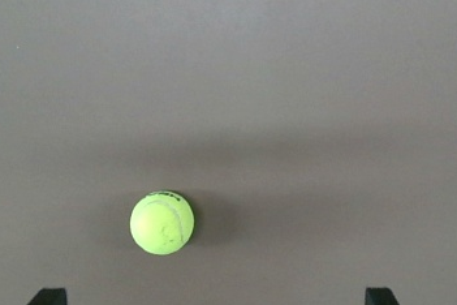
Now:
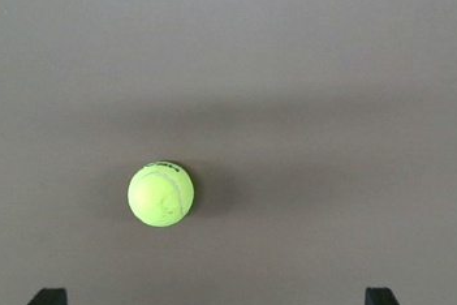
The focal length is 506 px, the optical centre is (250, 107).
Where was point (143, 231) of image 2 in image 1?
[144, 258]
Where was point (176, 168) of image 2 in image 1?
[177, 198]
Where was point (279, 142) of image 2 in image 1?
[277, 173]
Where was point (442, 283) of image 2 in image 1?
out of view
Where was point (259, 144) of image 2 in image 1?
[258, 174]
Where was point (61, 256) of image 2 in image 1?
[64, 283]
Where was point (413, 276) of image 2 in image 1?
out of view
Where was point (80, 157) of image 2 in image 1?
[84, 186]
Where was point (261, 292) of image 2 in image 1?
out of view
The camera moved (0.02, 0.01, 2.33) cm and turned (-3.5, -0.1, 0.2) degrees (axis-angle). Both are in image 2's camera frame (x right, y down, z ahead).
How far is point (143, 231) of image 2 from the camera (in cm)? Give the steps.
Same point in image 1: (144, 258)
Lens distortion: small
Without the rotation = (144, 258) rotated by (3.5, 0.1, -0.2) degrees = (147, 225)
Shift in y = 225 - 231 = -6 px, too small to triangulate
Estimated depth ≈ 56.1 cm
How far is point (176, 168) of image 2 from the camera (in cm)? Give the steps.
Same point in image 1: (177, 198)
Lens distortion: small
Without the rotation = (177, 198) rotated by (3.5, 0.1, -0.2) degrees = (179, 167)
Shift in x = 179 - 176 = 3 px, too small to triangulate
Estimated depth ≈ 51.7 cm
